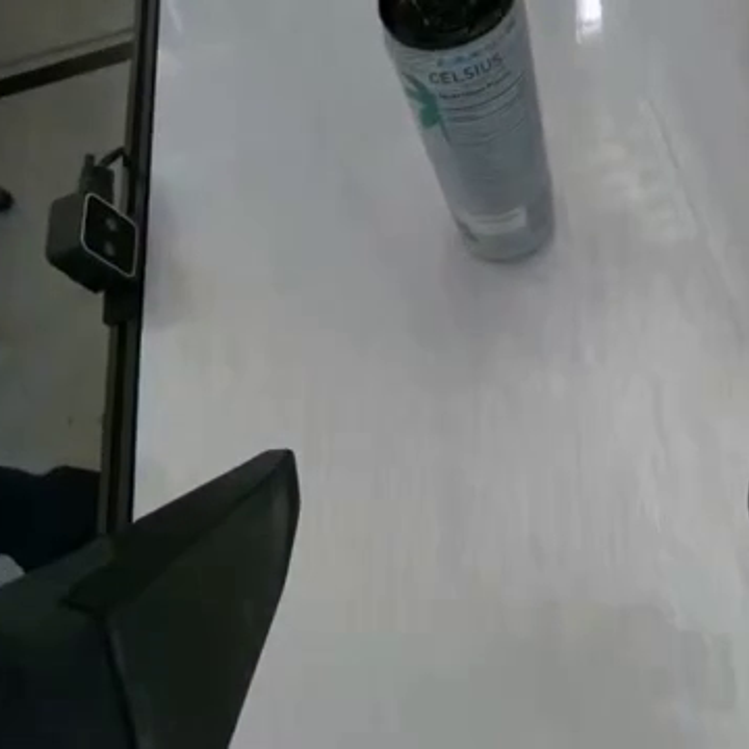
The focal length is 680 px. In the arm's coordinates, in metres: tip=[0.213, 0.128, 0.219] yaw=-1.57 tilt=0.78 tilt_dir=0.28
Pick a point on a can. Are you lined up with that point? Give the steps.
Can: pixel (456, 40)
Spot straight below the gripper: (616, 594)
Gap right in the image ≈ -0.035 m
Gap up in the image ≈ 0.184 m
Image right, in the arm's axes = (cos(yaw), sin(yaw)) = (cos(-1.57), sin(-1.57)) = (0.001, -1.000)
Image up, in the arm's axes = (-sin(yaw), cos(yaw)) = (1.000, 0.001)
Move = gap right × image right + gap up × image up = -0.035 × (0.001, -1.000) + 0.184 × (1.000, 0.001) = (0.184, 0.035) m
Target = tip + move = (0.213, 0.128) + (0.184, 0.035) = (0.397, 0.163) m
Length of the move = √(0.184² + 0.035²) = 0.187 m
Lined up (within 0.02 m)? 0.187 ≥ 0.02, so no
